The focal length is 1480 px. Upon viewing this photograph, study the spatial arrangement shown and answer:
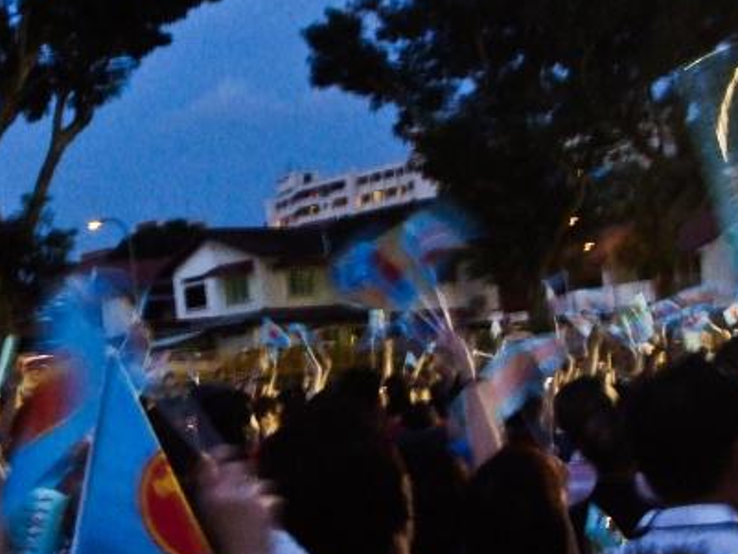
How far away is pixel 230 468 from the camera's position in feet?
7.72

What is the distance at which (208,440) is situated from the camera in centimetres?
557

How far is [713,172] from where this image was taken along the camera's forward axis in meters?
6.22

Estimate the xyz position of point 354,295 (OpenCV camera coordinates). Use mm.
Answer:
(-98, 119, 9428)

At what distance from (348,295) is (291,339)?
872 centimetres

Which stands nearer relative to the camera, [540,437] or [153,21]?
[540,437]

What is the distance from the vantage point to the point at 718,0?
31.7 meters

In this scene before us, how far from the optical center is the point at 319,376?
501 inches

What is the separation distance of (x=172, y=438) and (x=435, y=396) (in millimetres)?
7029

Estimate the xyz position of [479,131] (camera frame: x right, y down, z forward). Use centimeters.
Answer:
(227, -303, 3152)

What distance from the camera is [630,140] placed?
103 feet

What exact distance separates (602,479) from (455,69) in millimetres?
28823

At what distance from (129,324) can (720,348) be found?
4616mm

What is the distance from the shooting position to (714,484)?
10.3ft

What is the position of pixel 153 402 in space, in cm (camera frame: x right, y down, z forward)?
(-63, 37, 427)

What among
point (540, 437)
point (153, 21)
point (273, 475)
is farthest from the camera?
point (153, 21)

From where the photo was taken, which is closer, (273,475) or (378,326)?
(273,475)

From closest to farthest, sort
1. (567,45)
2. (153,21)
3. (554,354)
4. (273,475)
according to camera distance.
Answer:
(273,475)
(554,354)
(153,21)
(567,45)

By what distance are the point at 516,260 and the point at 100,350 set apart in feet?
96.9

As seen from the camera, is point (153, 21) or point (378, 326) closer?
point (378, 326)

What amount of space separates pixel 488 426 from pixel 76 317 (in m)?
2.50

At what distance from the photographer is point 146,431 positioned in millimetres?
2078

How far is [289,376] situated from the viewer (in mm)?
23776
